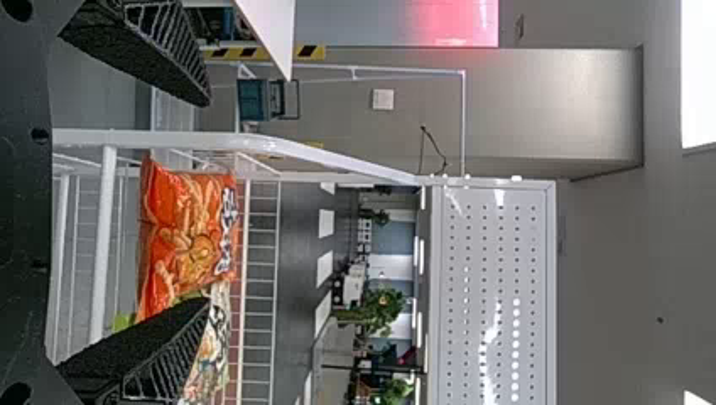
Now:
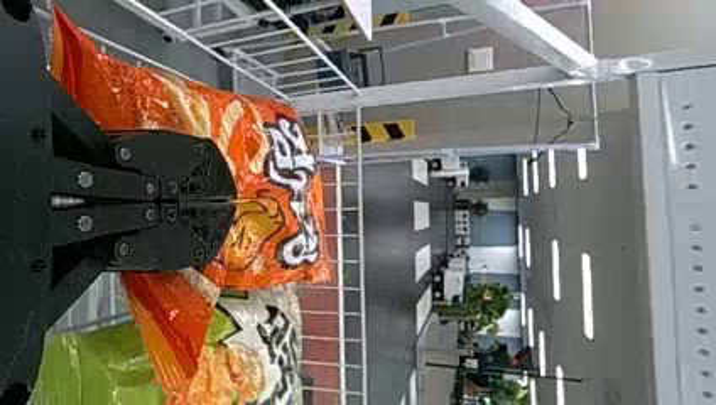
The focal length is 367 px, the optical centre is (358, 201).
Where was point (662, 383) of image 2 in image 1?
[430, 349]
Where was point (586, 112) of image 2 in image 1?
[457, 154]
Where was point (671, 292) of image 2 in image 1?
[437, 302]
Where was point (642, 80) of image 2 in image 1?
[433, 190]
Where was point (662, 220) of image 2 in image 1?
[436, 264]
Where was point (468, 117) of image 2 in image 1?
[369, 147]
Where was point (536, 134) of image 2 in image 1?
[420, 167]
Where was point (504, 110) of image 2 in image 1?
[398, 144]
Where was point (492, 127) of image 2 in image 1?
[388, 157]
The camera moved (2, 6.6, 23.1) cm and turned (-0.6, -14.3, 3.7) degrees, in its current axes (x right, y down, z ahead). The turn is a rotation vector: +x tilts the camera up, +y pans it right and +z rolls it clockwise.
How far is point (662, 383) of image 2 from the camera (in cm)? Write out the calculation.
Match in image 1: (430, 349)
Lens distortion: small
Without the rotation = (430, 349) rotated by (0.6, 14.3, -3.7) degrees = (542, 349)
Shift in x = 542 - 662 = -120 px
Pixels from centre = 542 - 358 = 184 px
Depth = (focal length · move right - pixels from centre · move ahead) / shift = (367 · 2 - 184 · 23.1) / (-120) = (734 - 4250.4) / (-120) = -3516.4 / (-120) = 29.3 cm
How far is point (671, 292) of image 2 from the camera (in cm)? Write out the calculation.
Match in image 1: (437, 302)
Lens distortion: small
Without the rotation = (437, 302) rotated by (0.6, 14.3, -3.7) degrees = (547, 298)
Shift in x = 547 - 671 = -124 px
Pixels from centre = 547 - 358 = 189 px
Depth = (focal length · move right - pixels from centre · move ahead) / shift = (367 · 2 - 189 · 23.1) / (-124) = (734 - 4365.9) / (-124) = -3631.9 / (-124) = 29.3 cm
